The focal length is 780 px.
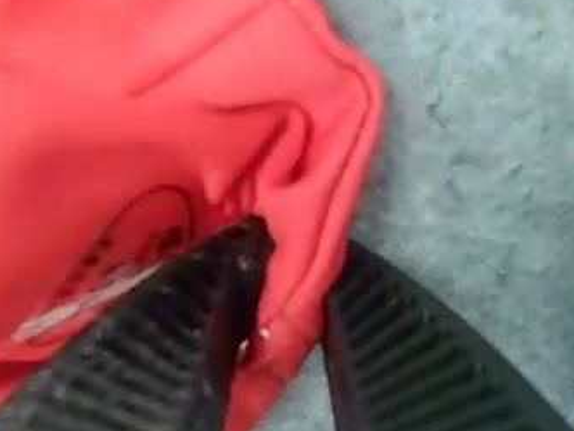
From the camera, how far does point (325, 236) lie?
4.40 inches

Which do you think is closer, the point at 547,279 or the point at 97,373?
the point at 97,373

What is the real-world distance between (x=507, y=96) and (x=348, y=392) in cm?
4.6

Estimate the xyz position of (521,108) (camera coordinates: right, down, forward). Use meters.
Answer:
(0.034, -0.015, 0.110)

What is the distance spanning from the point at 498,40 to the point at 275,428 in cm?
7.4

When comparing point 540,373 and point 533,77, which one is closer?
point 533,77

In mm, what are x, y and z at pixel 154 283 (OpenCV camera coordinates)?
(-18, 9, 110)

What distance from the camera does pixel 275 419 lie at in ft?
0.445

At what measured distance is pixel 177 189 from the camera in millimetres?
117

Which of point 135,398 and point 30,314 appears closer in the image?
point 135,398

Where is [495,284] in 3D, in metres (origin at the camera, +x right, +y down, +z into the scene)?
(0.032, 0.011, 0.123)

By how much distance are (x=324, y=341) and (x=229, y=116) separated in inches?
1.39

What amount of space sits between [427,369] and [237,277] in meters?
0.031

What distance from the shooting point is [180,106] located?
0.109m

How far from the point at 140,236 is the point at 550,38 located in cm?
6.6

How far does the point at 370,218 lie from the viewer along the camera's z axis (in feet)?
0.390

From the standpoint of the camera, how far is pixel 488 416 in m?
0.091

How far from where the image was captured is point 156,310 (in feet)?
0.347

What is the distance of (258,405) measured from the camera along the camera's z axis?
0.128 metres

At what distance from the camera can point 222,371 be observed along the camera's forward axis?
106 mm
